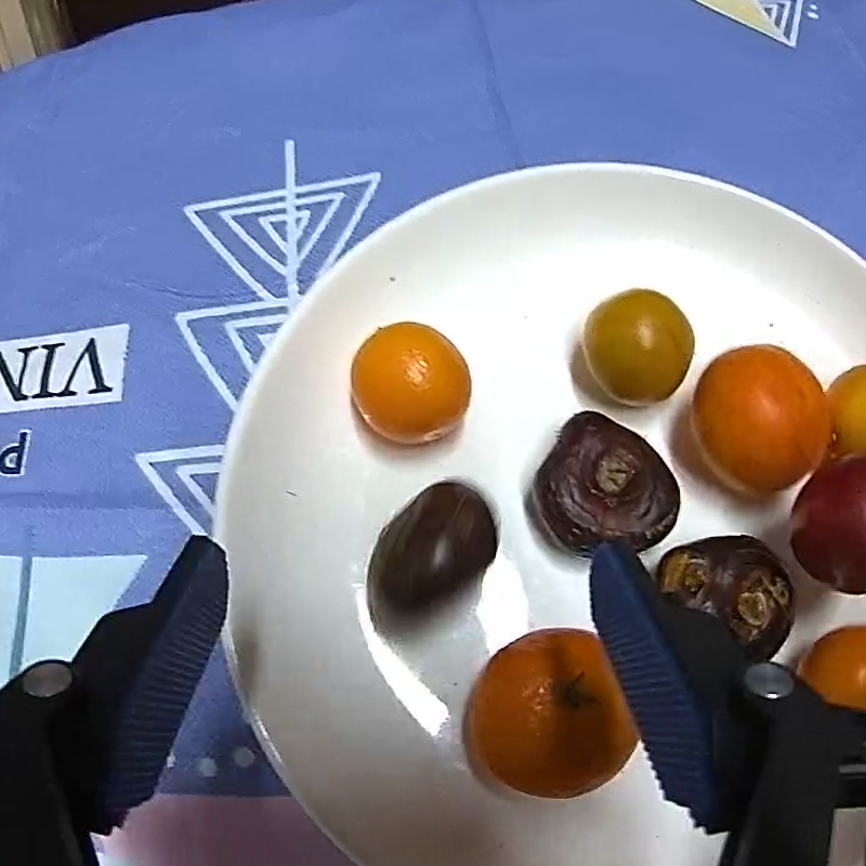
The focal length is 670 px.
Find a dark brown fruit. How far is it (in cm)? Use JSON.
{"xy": [433, 561], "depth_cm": 16.3}
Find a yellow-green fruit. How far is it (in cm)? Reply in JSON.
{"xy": [639, 344], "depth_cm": 19.0}
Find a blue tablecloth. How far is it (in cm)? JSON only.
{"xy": [38, 234], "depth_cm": 28.1}
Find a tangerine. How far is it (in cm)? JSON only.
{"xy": [552, 712], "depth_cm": 13.7}
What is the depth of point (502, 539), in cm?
19.6
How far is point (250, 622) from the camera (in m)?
0.163
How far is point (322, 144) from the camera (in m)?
0.293
